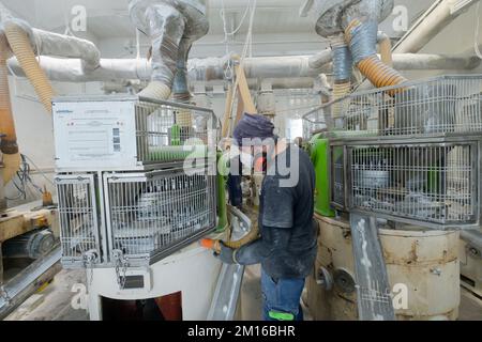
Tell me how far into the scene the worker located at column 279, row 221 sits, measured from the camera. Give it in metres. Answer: 1.790 metres.
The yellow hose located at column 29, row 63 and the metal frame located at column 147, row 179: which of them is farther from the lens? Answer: The yellow hose.
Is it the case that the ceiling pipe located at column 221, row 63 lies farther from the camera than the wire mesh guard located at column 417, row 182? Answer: Yes.
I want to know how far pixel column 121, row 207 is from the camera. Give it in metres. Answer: 1.677 metres.
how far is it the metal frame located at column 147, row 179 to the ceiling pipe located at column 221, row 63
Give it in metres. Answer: 2.748 metres.
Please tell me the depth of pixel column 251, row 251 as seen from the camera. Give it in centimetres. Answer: 198.9 centimetres.
